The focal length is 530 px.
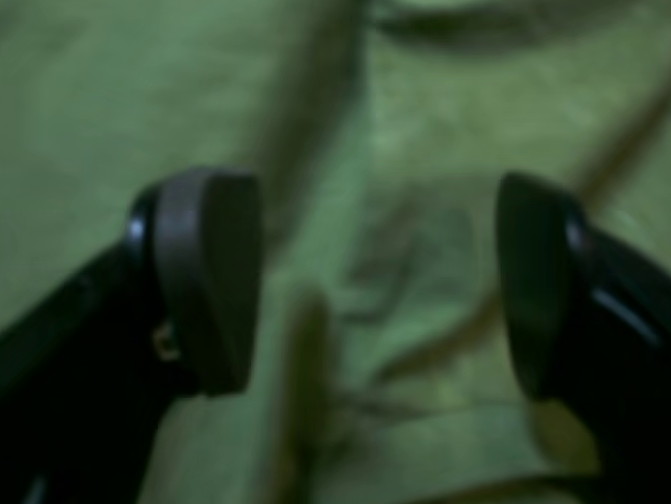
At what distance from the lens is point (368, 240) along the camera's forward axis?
12.4 cm

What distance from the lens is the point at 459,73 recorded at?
15.2cm

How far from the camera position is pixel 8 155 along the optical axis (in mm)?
156

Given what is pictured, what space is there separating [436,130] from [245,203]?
7.1 centimetres

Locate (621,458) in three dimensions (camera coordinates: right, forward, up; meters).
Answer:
(0.041, 0.074, -0.030)

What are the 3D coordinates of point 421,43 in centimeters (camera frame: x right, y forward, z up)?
(2.5, 15.1, 6.0)

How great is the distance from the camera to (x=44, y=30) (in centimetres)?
16.0

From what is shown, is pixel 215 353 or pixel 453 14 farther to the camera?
pixel 453 14

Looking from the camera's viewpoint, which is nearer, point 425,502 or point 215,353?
point 215,353

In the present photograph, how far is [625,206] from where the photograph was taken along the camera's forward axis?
0.14 meters

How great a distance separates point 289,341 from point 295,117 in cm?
6.4

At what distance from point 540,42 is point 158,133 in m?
0.11

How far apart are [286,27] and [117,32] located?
0.05m

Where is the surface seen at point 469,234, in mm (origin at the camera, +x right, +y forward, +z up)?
(32, 123, 4)

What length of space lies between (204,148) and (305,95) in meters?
0.03

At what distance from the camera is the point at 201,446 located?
130mm

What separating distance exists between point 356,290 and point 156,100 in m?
0.08

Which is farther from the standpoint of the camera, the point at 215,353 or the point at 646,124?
the point at 646,124

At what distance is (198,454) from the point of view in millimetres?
131

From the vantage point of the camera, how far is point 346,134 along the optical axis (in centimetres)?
15.2

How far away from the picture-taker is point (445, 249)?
124 mm
